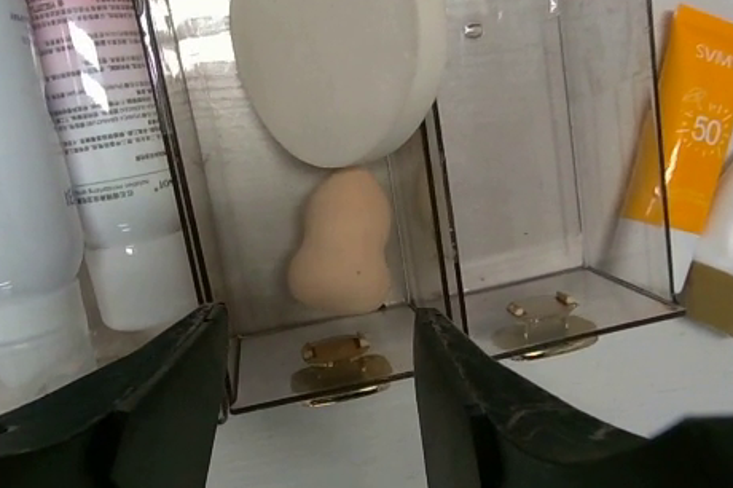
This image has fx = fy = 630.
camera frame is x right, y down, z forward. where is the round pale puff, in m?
[-0.001, -0.070, 0.191]
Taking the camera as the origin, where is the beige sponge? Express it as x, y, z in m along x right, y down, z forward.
[0.000, -0.002, 0.227]
